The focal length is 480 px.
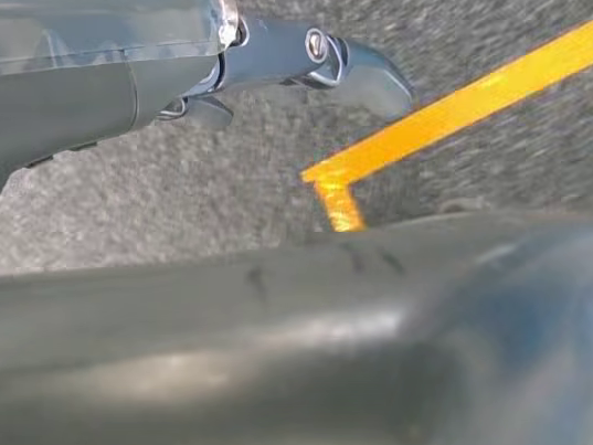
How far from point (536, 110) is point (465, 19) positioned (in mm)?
134

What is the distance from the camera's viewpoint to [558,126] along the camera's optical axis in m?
0.556

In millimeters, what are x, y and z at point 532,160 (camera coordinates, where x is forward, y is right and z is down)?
(574, 282, -74)

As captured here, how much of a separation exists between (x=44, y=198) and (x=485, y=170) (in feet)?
2.223

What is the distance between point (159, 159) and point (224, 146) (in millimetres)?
108

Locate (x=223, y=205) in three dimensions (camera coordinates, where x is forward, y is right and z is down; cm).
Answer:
(70.1, -10.7, -2.4)

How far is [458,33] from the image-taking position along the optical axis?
55.1 centimetres

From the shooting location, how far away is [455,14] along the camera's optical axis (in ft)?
1.788

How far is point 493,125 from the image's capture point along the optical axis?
0.572 metres

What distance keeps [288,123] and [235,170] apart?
105mm

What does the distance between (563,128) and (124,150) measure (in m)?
0.590

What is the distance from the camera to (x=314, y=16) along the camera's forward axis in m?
0.584

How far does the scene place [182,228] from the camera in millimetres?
731

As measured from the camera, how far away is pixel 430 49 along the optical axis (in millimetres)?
563

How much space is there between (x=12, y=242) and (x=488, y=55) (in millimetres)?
808

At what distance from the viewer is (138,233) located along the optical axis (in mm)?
756

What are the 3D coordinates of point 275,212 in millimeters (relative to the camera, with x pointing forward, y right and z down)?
(683, -30, -14)

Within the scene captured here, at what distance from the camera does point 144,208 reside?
2.422 ft
